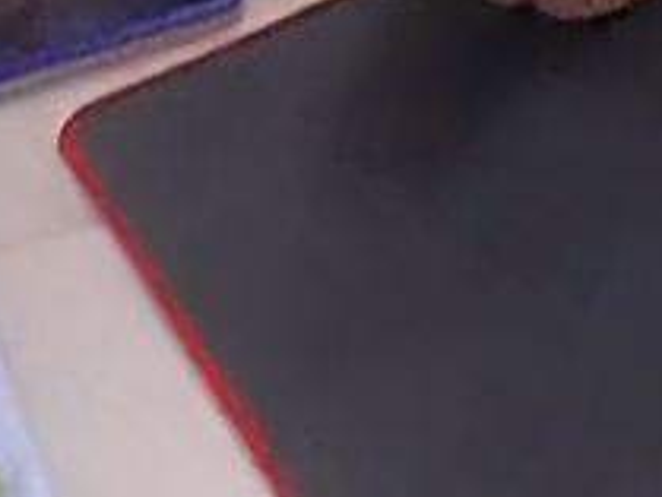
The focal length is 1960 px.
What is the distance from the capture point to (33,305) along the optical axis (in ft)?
1.861

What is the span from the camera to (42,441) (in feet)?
1.753

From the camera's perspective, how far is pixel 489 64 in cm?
59.7

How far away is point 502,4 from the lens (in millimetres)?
613

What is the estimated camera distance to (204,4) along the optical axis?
0.639m

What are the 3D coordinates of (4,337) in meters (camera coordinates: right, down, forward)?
(-0.094, 0.026, 0.561)

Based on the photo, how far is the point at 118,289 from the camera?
56.9 centimetres

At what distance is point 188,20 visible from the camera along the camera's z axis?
0.640 metres

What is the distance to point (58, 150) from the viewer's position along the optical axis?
0.603 meters

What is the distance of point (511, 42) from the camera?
23.80 inches

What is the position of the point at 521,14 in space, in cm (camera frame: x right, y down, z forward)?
(5.8, -7.2, 61.0)
